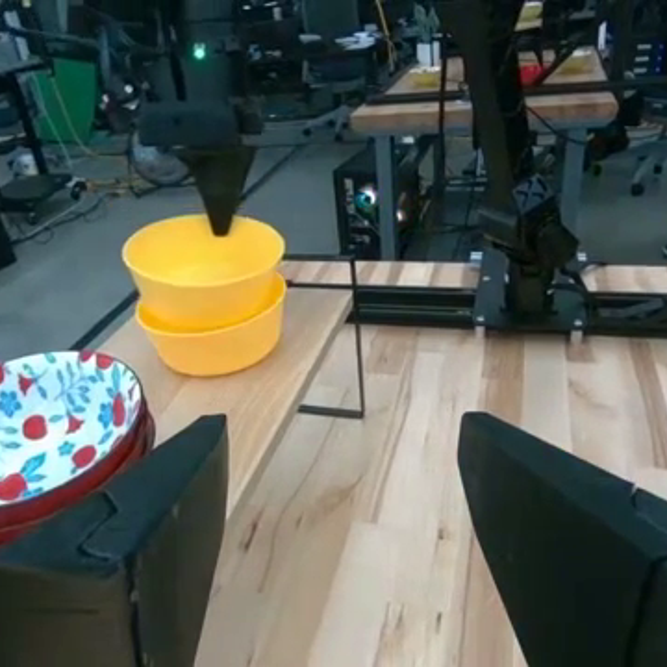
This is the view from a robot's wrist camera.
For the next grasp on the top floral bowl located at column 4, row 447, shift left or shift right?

I'm going with left.

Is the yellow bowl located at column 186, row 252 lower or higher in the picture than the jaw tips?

The yellow bowl located at column 186, row 252 is higher in the picture.

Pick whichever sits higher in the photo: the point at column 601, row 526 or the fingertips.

The fingertips are higher in the photo.

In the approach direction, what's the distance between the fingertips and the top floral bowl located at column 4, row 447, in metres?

Close to 0.200 m.

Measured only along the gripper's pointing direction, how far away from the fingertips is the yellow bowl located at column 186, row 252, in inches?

It's 15.6 in.

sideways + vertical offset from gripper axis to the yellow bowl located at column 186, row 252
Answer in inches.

Shift 4.0 in left and 1.9 in down.

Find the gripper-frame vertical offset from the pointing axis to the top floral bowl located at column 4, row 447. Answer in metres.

It's 0.118 m down.

